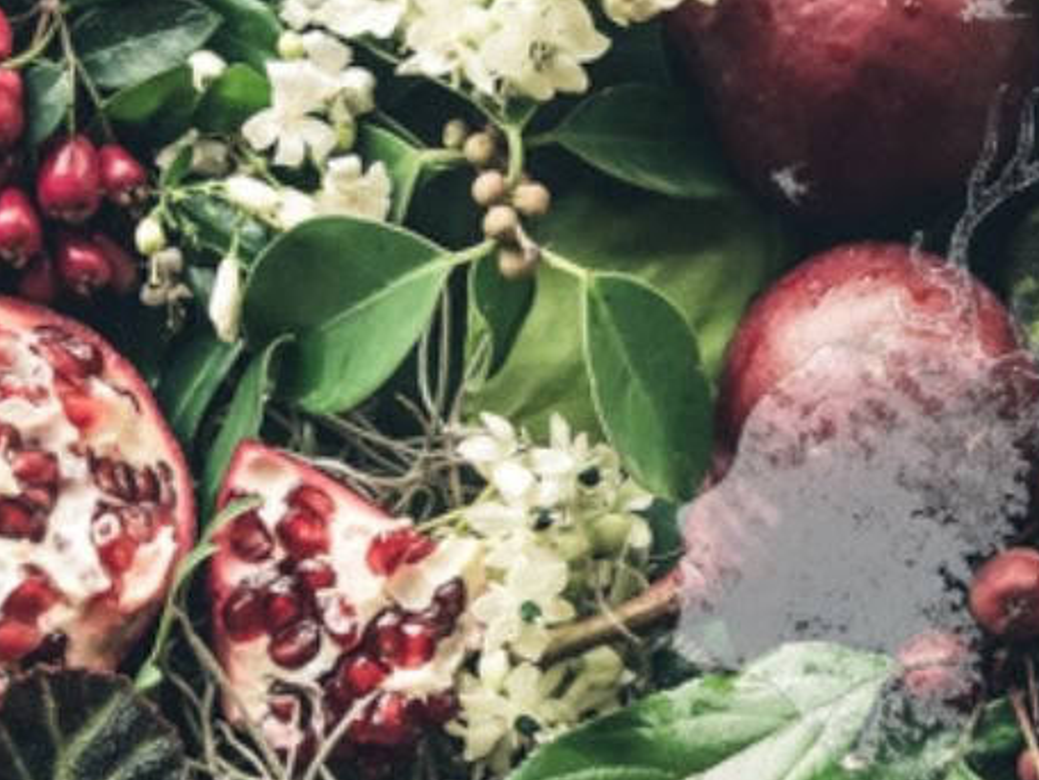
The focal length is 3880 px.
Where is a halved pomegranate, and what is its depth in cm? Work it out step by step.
Position in the image: (333, 614)
Opposite edges: (242, 443), (406, 756)
Apparent size = √((406 − 242)² + (756 − 443)²) = 353 px
Physical size ≈ 6.8 cm
Distance = focal length × physical size ÷ apparent size = 3880 × 6.8 ÷ 353 = 74.7 cm
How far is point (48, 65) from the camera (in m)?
0.758
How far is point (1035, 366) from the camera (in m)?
0.740
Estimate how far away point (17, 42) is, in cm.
76.5
